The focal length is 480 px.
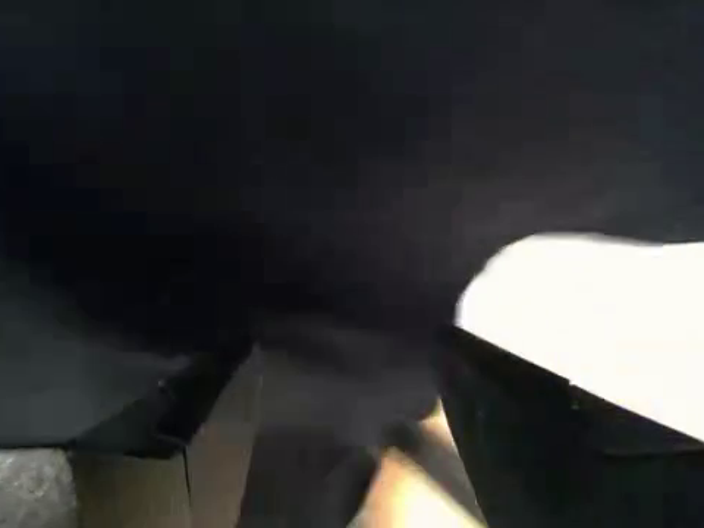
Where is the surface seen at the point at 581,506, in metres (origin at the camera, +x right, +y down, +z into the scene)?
(0.029, 0.031, 0.062)

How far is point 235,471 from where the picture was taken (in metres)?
0.08

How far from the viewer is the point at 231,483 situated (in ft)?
0.25

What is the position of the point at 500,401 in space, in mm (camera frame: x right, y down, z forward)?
(24, 22, 80)

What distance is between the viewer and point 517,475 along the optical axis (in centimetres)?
7.6

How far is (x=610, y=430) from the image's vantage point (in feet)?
0.21

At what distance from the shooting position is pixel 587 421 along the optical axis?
0.07 metres

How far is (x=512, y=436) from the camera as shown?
77 millimetres

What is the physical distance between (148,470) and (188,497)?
13 mm

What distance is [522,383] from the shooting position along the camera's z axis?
0.08m

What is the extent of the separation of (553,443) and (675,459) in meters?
0.02

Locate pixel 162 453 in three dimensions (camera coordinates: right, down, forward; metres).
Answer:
(-0.021, 0.021, 0.051)

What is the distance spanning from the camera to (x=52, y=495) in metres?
0.03

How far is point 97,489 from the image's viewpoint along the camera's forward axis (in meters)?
0.04
